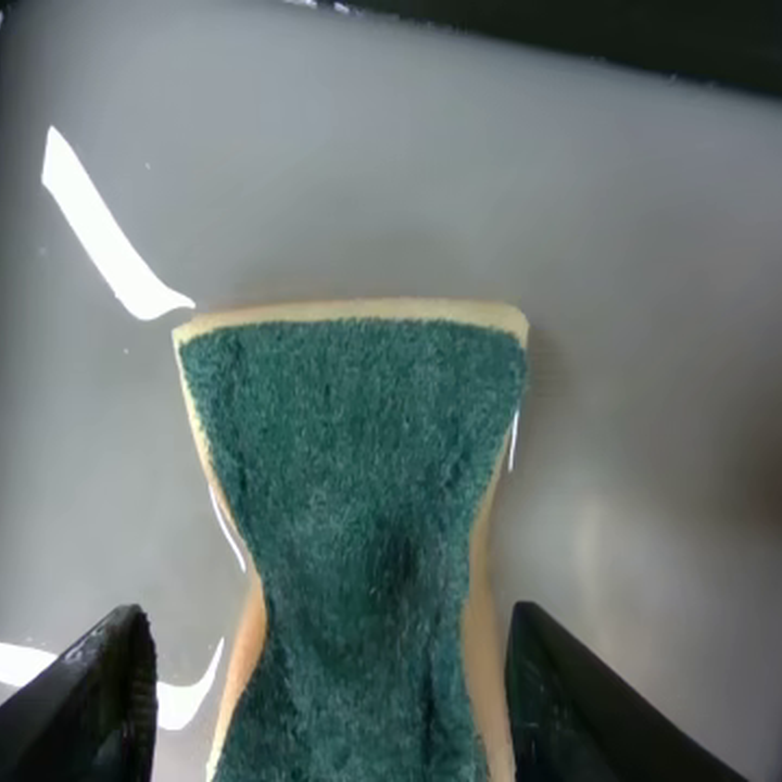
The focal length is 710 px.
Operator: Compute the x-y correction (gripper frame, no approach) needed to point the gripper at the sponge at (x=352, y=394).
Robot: right: 0.4 cm and up: 2.7 cm
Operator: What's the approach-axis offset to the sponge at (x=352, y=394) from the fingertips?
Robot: 2.2 cm
